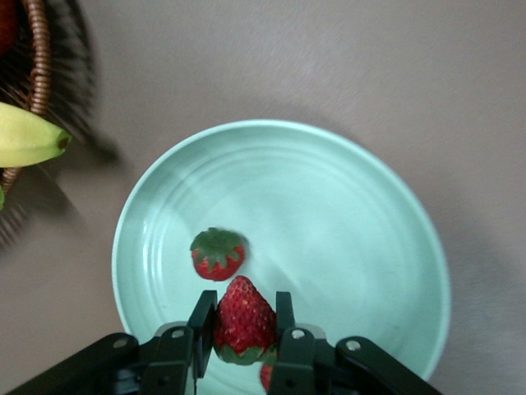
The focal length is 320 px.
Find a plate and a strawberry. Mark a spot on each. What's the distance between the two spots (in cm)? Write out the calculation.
Plate: pixel (340, 236), depth ~ 19.0 cm
Strawberry: pixel (245, 317), depth ~ 13.8 cm
Difference in the image plane ~ 6.1 cm
Depth difference = 19.0 - 13.8 = 5.2 cm
Straight-line distance = sqrt(difference in the image plane**2 + depth difference**2) = sqrt(6.1**2 + 5.2**2) = 8.0 cm
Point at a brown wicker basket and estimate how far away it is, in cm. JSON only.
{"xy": [17, 70], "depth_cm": 21.5}
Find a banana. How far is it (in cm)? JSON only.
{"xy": [31, 140], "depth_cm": 16.5}
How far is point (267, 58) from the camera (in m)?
0.187
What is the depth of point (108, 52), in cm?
20.8
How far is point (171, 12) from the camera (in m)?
0.195
